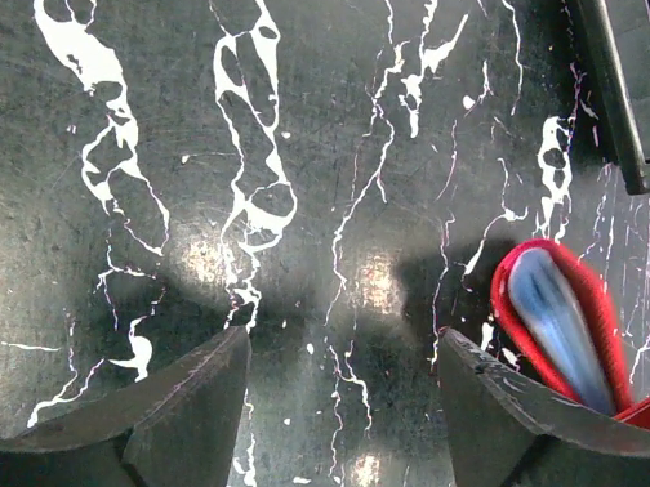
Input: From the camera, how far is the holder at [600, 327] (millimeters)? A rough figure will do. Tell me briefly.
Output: 207 millimetres.
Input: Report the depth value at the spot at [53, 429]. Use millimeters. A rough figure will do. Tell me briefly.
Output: Close to 70 millimetres.
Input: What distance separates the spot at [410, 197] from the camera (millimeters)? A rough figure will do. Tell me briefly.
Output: I'd estimate 220 millimetres.
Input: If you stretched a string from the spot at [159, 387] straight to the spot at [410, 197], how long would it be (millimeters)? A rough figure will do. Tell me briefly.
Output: ~151 millimetres
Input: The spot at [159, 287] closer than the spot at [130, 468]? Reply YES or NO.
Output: NO
